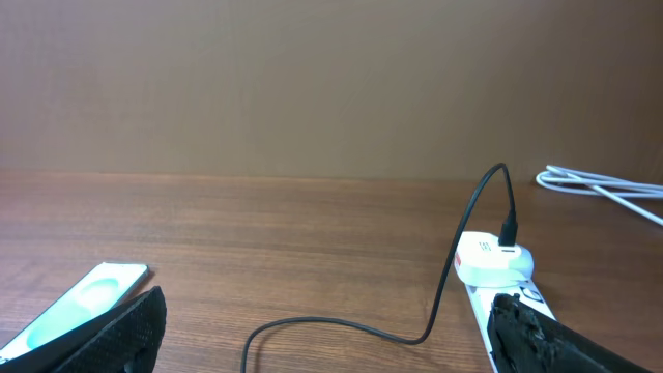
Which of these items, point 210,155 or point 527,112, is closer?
point 527,112

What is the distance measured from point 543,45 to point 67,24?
78.7cm

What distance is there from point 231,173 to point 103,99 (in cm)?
27.3

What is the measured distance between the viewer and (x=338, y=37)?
0.542 m

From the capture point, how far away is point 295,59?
56.3 centimetres

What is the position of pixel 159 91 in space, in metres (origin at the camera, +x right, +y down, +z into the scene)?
(-0.309, -0.171, 0.610)

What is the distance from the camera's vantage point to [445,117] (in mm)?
581

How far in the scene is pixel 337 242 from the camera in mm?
450

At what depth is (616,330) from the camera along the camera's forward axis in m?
0.311

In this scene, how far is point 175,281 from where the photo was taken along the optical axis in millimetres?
384

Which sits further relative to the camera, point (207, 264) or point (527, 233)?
point (527, 233)

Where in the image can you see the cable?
(413, 341)

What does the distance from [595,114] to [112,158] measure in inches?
35.23

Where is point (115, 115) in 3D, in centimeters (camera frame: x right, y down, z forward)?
(-40.7, -13.4, 63.9)

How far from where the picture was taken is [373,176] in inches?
25.25

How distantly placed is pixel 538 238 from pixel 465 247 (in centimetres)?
17.8

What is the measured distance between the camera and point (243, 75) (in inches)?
22.92

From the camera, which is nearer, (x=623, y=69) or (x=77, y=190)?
(x=623, y=69)
